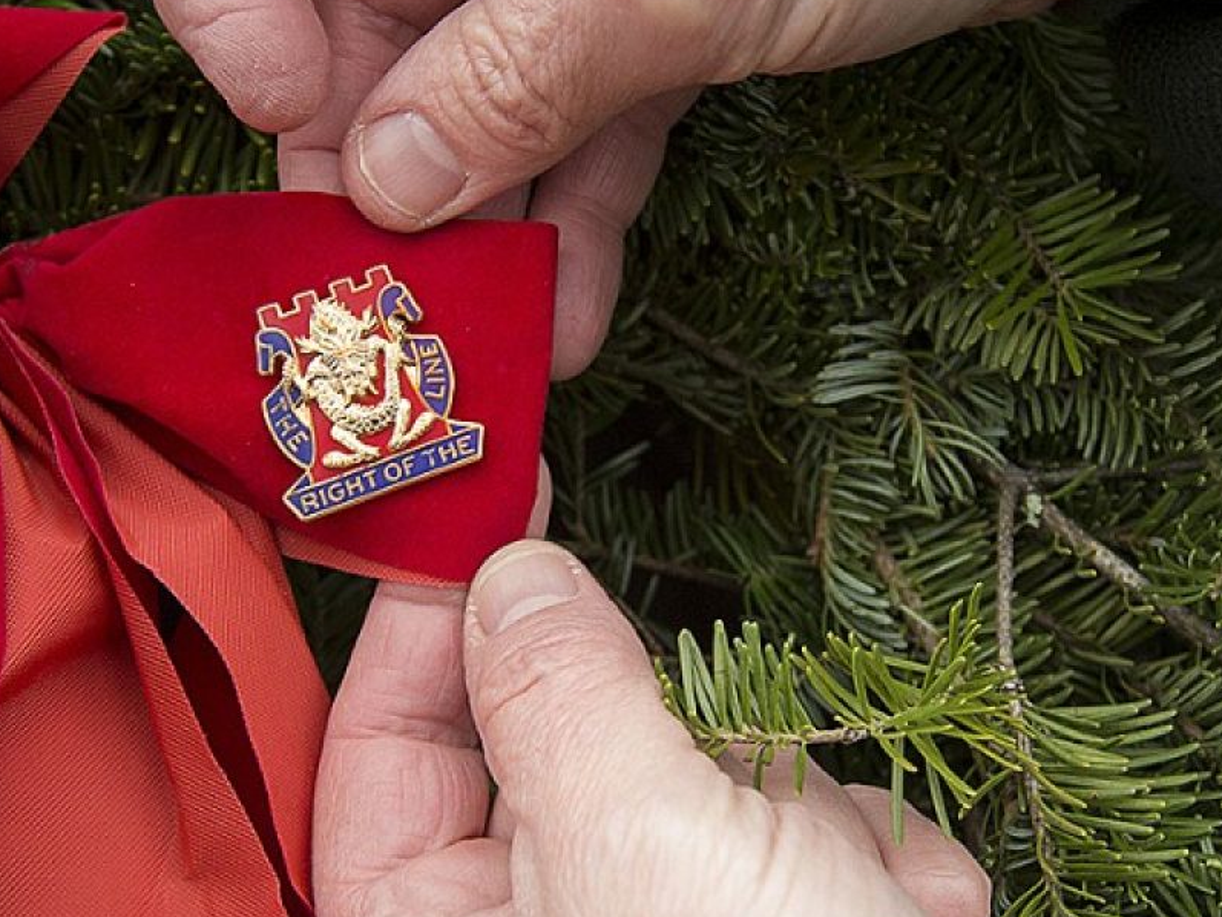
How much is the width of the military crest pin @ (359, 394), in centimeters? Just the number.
2.8

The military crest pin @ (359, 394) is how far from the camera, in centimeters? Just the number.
25.2

